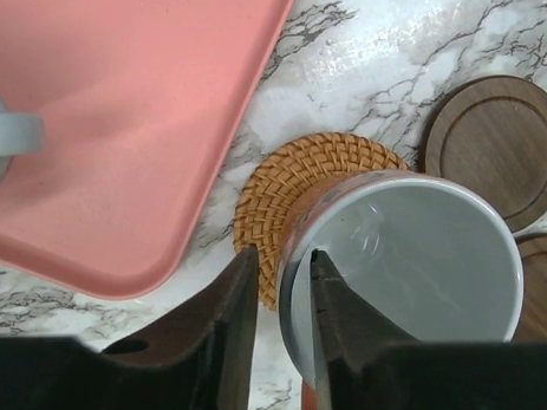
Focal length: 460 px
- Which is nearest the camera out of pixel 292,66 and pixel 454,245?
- Pixel 454,245
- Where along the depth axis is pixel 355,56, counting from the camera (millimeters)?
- 239 mm
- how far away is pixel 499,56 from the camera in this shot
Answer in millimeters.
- 245 mm
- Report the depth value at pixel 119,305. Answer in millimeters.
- 250 mm
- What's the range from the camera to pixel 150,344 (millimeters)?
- 76 mm
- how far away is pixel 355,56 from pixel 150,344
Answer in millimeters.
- 201 mm
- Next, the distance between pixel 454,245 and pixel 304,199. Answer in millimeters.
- 83 mm
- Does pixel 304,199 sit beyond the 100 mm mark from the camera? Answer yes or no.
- Yes
